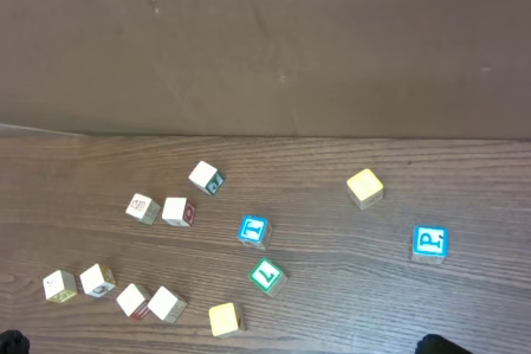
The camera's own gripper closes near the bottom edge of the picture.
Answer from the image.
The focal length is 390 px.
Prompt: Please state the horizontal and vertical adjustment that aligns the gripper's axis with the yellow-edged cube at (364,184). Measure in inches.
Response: Right 5.8in, down 3.1in.

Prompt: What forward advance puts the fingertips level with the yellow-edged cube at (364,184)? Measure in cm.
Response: Approximately 33.4cm.

